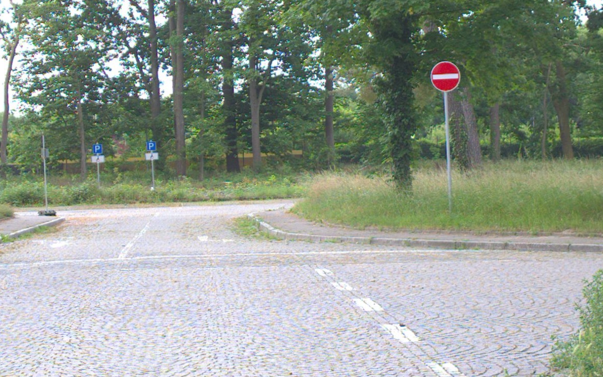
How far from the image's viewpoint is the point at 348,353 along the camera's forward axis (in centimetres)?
1380

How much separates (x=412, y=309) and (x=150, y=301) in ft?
11.1

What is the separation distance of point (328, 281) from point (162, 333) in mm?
7101

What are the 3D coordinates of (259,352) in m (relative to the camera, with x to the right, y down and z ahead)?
(-0.33, 1.29, 14.01)

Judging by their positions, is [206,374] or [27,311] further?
[27,311]

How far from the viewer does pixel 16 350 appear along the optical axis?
1455 cm

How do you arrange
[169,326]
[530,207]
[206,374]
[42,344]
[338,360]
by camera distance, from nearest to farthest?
[206,374] < [338,360] < [42,344] < [169,326] < [530,207]

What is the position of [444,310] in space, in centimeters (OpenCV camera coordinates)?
(142, 120, 1753)

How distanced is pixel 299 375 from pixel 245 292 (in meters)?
8.03

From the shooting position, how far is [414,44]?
39.9 metres

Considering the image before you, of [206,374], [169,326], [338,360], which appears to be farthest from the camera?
[169,326]

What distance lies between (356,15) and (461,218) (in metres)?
5.80

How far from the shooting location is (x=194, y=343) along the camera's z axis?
582 inches

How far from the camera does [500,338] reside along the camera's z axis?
578 inches

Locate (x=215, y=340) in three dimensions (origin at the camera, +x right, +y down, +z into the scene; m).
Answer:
(-0.73, 1.28, 14.93)

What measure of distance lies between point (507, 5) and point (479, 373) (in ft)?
105

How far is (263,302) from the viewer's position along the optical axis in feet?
62.4

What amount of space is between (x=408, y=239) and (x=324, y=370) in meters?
20.8

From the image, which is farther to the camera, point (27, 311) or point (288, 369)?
point (27, 311)

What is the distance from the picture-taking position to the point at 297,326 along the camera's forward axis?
16.1 metres

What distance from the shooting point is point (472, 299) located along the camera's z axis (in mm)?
18682

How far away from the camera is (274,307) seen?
18.2 metres
